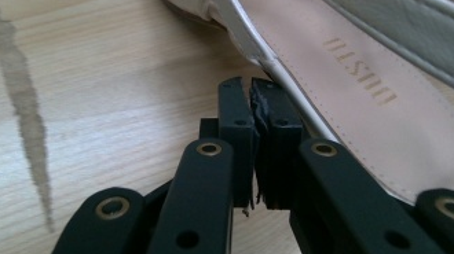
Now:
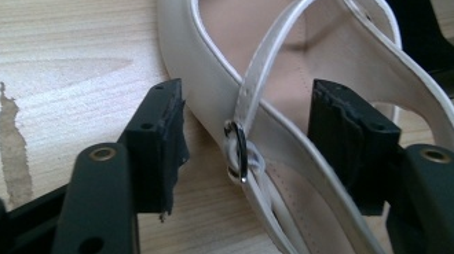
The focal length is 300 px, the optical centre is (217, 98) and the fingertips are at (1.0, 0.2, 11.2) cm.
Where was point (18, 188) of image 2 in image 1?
[23, 101]
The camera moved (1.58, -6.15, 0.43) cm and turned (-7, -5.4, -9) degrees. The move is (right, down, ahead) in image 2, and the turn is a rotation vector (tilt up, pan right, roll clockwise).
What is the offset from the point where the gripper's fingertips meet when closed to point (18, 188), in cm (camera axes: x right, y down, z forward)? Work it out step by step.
Same point in image 1: (23, 101)
Lens distortion: small
Without the rotation = (23, 101) rotated by (7, 5.4, 9) degrees = (63, 38)
Disparity in y = 38 − 188 = -150 px
Pixels from centre = 38 − 98 = -60 px
Depth = (focal length × move down − pixels from centre × move ahead) / disparity = (300 × (-6.15) − (-60) × 0.43) / (-150) = (-1845 − (-25.8)) / (-150) = -1819.2 / (-150) = 12.1 cm
Right of the camera = (x − centre x) × depth / focal length = (18 − 217) × 12.1 / 300 = -8.0 cm
Down from the camera = (y − centre y) × depth / focal length = (188 − 98) × 12.1 / 300 = 3.6 cm
From the fingertips = (right, down, depth) − fingertips = (-8.0, 3.6, 12.1) − (1.0, 0.2, 11.2) = (-9.0, 3.4, 0.9) cm
Between the fingers? no
